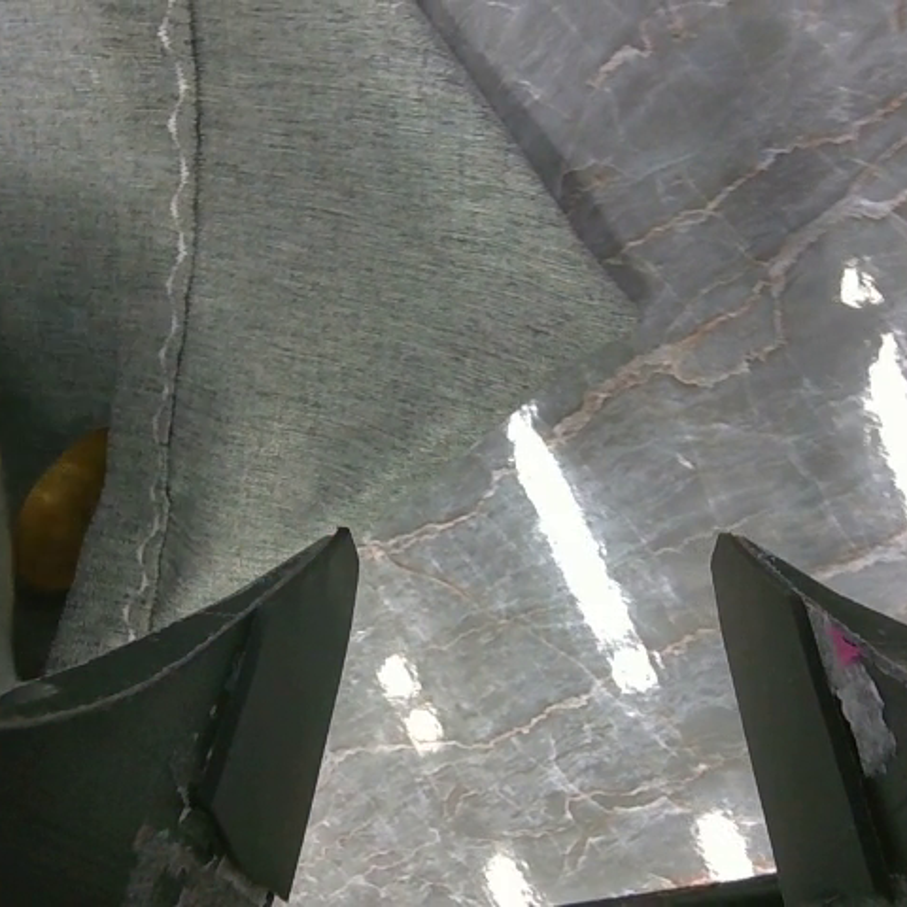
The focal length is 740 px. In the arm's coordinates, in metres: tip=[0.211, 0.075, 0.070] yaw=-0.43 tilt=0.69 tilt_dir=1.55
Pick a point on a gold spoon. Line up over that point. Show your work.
Gold spoon: at (57, 516)
Going straight down, the gripper lands at: (602, 480)
Offset right in the image: about -0.176 m
Offset up in the image: about -0.021 m
Image right, in the arm's axes = (cos(yaw), sin(yaw)) = (cos(-0.43), sin(-0.43)) = (0.909, -0.417)
Image up, in the arm's axes = (-sin(yaw), cos(yaw)) = (0.417, 0.909)
Move = offset right * image right + offset up * image up = -0.176 * (0.909, -0.417) + (-0.021) * (0.417, 0.909) = (-0.169, 0.054) m
New position = tip + move = (0.211, 0.075) + (-0.169, 0.054) = (0.042, 0.129) m
Distance to move = sqrt((-0.169)^2 + 0.054^2) = 0.177 m
Lined up to begin with (within 0.02 m)? 0.177 >= 0.02, so no
